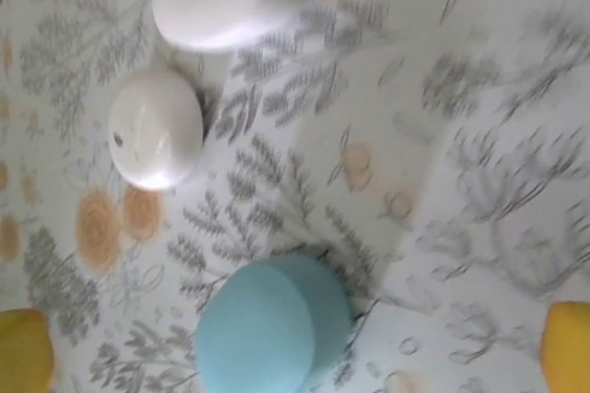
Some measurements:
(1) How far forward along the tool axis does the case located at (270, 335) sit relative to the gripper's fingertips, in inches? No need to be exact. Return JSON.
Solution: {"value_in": 2}
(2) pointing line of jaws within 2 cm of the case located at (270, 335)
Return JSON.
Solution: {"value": false}
